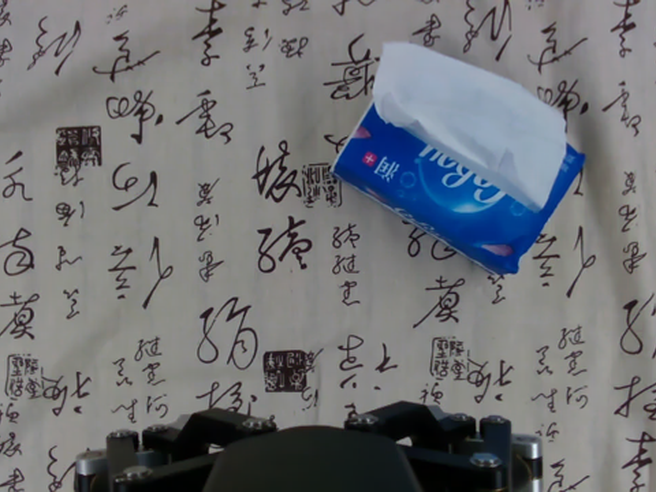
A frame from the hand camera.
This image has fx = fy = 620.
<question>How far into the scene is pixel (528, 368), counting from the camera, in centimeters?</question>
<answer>~44.0 cm</answer>
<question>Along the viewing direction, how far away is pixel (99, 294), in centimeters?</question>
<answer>~42.9 cm</answer>
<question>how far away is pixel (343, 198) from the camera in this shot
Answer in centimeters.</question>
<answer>~43.7 cm</answer>
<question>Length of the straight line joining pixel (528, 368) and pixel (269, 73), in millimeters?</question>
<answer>~276 mm</answer>
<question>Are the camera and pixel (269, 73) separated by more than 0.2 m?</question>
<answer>yes</answer>
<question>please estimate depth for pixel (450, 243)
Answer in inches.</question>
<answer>~16.3 in</answer>
